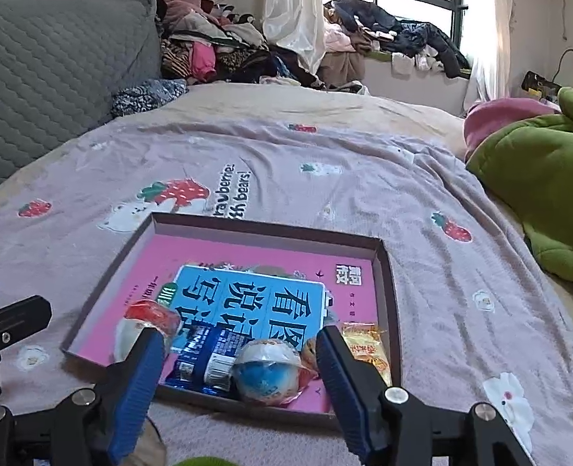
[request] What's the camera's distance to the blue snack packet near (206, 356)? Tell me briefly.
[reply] It's about 24.4 centimeters away.
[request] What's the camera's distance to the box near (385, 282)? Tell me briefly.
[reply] It's about 34.2 centimeters away.
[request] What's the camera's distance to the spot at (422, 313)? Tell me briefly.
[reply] It's about 32.9 centimeters away.
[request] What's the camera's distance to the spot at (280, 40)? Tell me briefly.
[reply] It's about 190.5 centimeters away.
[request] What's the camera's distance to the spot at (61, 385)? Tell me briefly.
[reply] It's about 21.6 centimeters away.
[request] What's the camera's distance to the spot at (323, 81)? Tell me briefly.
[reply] It's about 226.2 centimeters away.
